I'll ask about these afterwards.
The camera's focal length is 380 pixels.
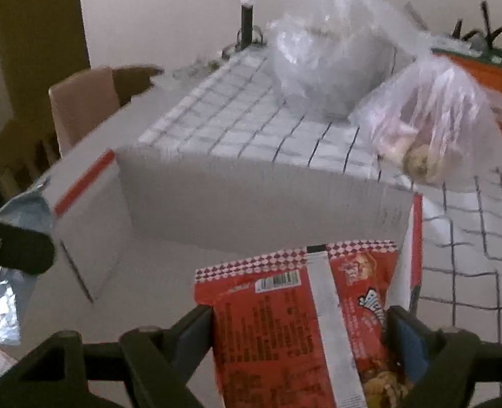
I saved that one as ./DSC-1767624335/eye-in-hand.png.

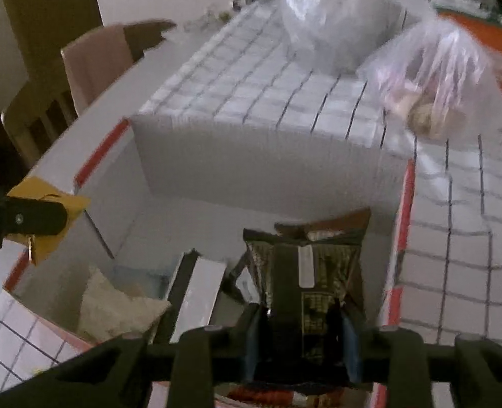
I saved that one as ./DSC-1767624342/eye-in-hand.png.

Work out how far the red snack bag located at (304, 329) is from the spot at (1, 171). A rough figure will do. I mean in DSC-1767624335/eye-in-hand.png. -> 75 centimetres.
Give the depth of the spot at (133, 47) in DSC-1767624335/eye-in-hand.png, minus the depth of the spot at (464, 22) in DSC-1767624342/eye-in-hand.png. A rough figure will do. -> 66 centimetres.
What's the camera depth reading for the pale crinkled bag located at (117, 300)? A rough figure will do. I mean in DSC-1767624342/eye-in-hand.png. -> 29 centimetres.
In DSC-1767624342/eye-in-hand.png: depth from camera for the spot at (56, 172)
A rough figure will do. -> 49 centimetres.
